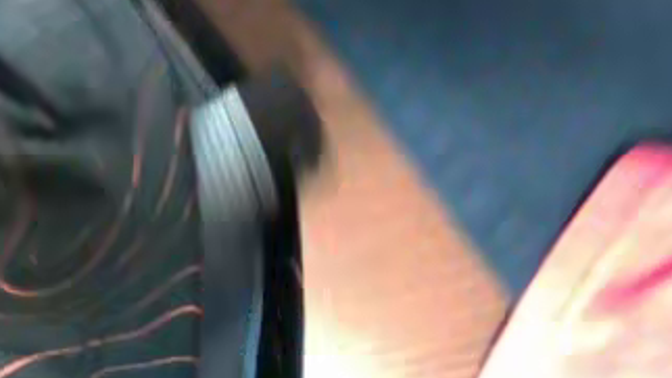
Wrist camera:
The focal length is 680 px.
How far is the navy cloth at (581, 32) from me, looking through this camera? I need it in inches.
10.4
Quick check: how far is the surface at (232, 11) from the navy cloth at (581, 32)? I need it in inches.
4.9
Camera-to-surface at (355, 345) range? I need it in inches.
10.5
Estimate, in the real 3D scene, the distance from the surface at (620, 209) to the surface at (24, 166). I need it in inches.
8.9
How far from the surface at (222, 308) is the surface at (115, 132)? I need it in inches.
3.3
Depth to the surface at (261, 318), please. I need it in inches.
10.1
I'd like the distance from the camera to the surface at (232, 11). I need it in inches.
10.7
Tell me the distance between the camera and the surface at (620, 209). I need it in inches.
10.0
